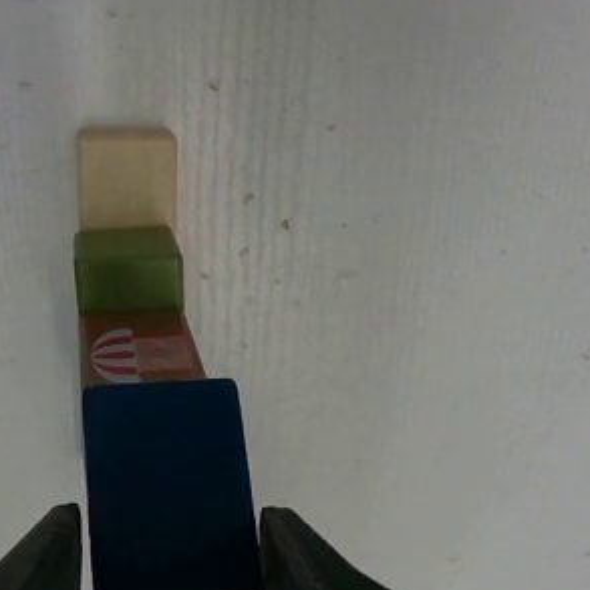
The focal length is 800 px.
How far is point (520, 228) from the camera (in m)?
0.273
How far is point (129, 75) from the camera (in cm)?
23.2
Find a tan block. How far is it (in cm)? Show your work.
Pixel: (127, 172)
Edges: (126, 125), (126, 228)
Size in pixels = 228 - 125 = 103 px
Actual size ≈ 3.0 cm
Distance = focal length * actual size / size in pixels = 800 * 3.0 / 103 = 23.3 cm
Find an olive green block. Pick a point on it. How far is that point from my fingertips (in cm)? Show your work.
Where the fingertips would meet: at (179, 503), depth ≈ 14.9 cm
Olive green block: at (127, 268), depth ≈ 21.6 cm
Forward = object depth - fingertip depth = 21.6 - 14.9 = 6.7 cm
Right of the fingertips ≈ -1.5 cm
Down from the fingertips ≈ -5.6 cm
Straight-line distance = sqrt(forward^2 + right^2 + down^2) = sqrt(6.7^2 + (-1.5)^2 + (-5.6)^2) = 8.9 cm
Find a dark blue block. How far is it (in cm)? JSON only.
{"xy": [168, 492], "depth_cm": 14.1}
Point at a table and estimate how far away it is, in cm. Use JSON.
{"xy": [494, 214], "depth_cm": 26.9}
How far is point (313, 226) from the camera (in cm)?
26.2
